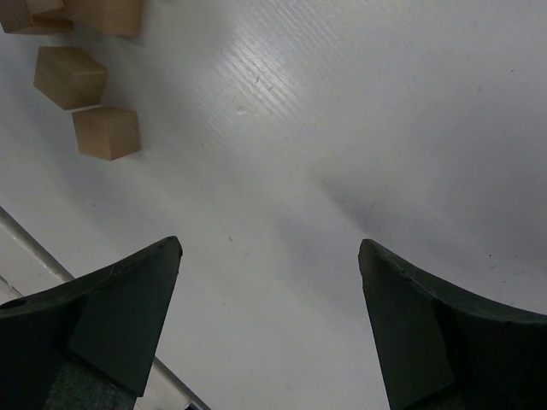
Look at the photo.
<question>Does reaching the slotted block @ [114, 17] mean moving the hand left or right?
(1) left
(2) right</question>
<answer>(1) left</answer>
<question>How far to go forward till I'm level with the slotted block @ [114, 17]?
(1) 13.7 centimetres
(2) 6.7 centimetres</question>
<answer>(1) 13.7 centimetres</answer>
